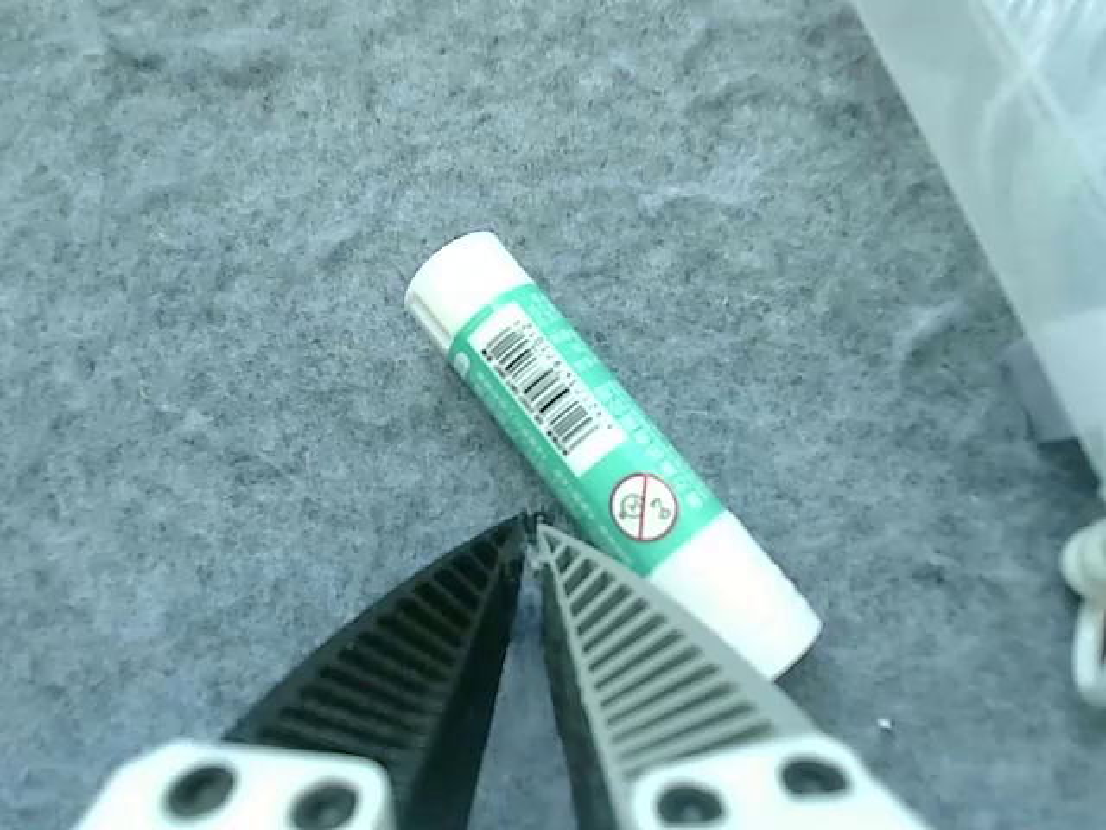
the glue stick major axis length: 3 inches
sensor-to-glue stick distance: 5 inches
